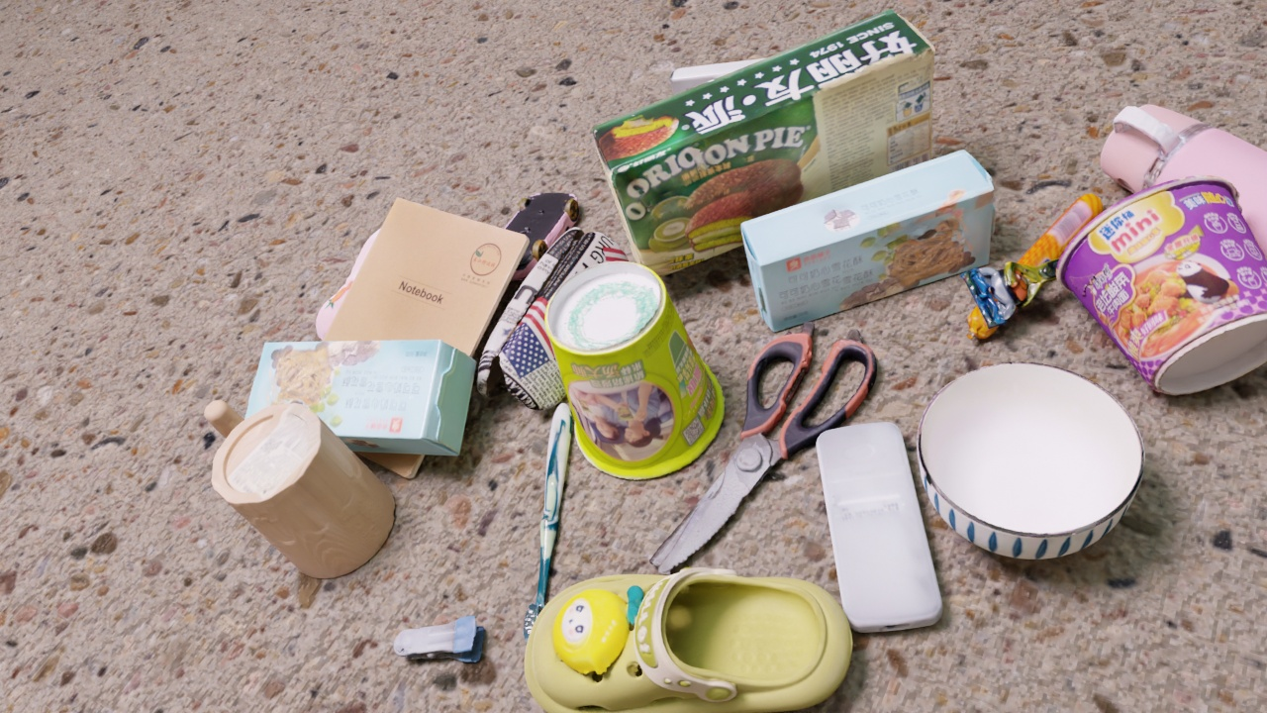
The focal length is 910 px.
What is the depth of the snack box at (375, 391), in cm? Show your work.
Opposite edges: (251, 388), (471, 398)
Real span across the view ≈ 16.5 cm
Span in pixels = √((471 − 251)² + (398 − 388)²) = 220 px
Depth = focal length × real span ÷ span in pixels = 910 × 16.5 ÷ 220 = 68.2 cm
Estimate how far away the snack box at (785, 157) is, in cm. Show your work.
Opposite edges: (615, 203), (932, 73)
Real span across the view ≈ 25.4 cm
Span in pixels = √((932 − 615)² + (203 − 73)²) = 343 px
Depth = focal length × real span ÷ span in pixels = 910 × 25.4 ÷ 343 = 67.4 cm
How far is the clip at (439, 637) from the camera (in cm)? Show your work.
Opposite edges: (393, 641), (485, 641)
Real span across the view ≈ 5.8 cm
Span in pixels = 485 − 393 = 92 px
Depth = focal length × real span ÷ span in pixels = 910 × 5.8 ÷ 92 = 57.4 cm
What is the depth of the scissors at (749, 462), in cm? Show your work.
Opposite edges: (649, 562), (876, 362)
Real span across the view ≈ 20.6 cm
Span in pixels = √((876 − 649)² + (562 − 362)²) = 303 px
Depth = focal length × real span ÷ span in pixels = 910 × 20.6 ÷ 303 = 61.9 cm
